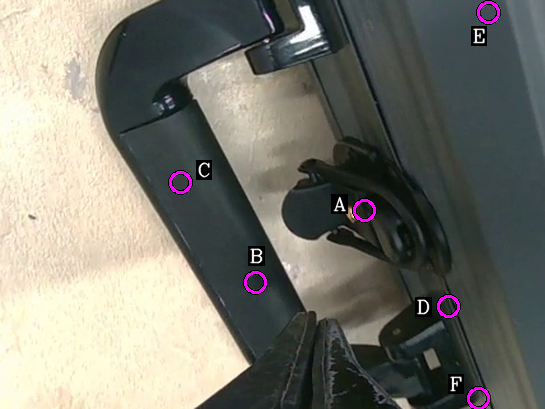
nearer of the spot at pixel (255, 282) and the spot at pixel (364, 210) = The spot at pixel (364, 210).
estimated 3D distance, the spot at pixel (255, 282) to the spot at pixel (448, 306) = 6cm.
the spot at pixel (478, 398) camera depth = 16cm.
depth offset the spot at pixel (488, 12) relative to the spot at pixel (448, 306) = -6cm.
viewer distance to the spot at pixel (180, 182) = 16cm.
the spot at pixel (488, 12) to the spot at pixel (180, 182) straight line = 10cm.
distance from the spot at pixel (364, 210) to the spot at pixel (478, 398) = 8cm.
